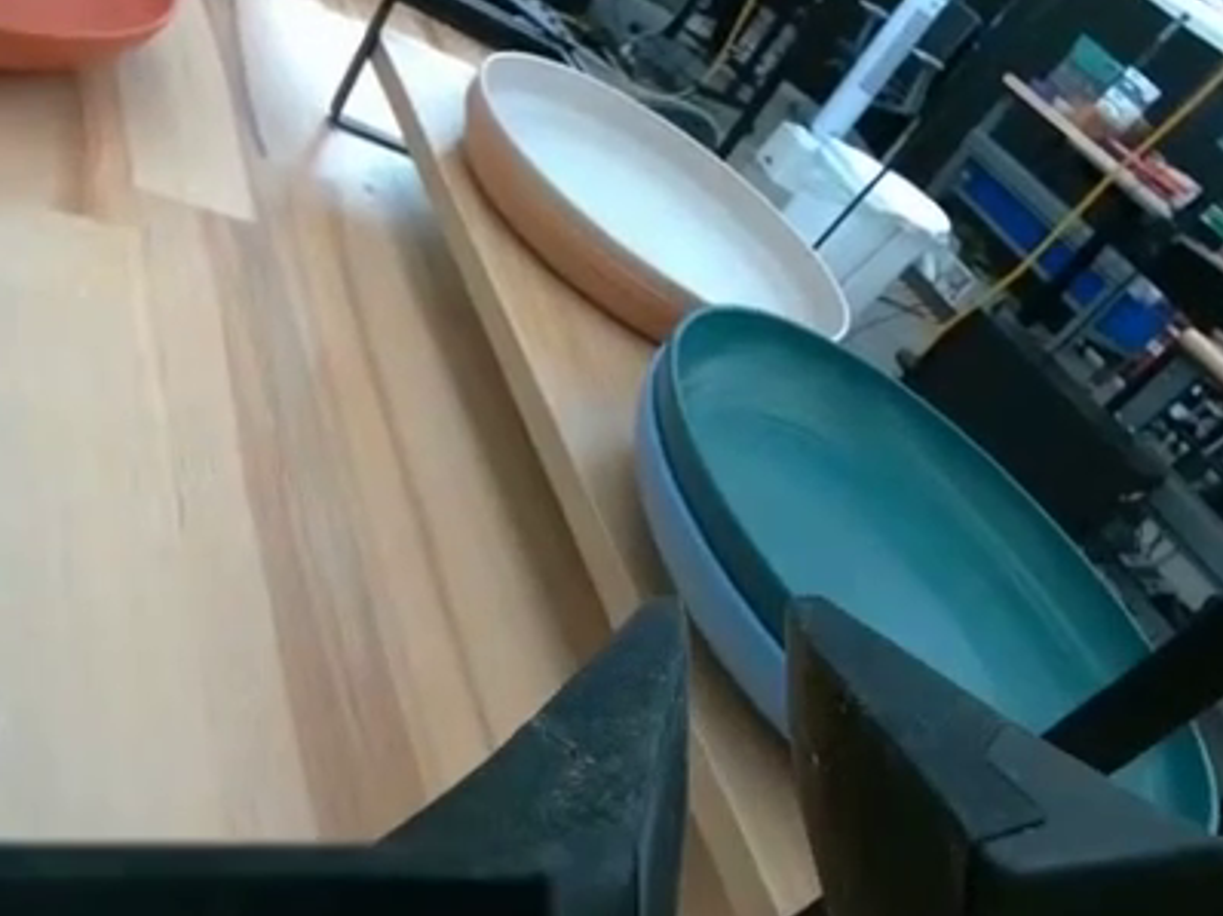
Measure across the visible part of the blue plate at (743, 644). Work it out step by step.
Physical size ≈ 8.8 cm
Opposite edges: (637, 410), (776, 727)
Size in pixels = sqrt((776 - 637)^2 + (727 - 410)^2) = 346 px
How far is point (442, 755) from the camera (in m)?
0.240
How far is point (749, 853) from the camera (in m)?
0.214
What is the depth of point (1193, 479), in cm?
251.5
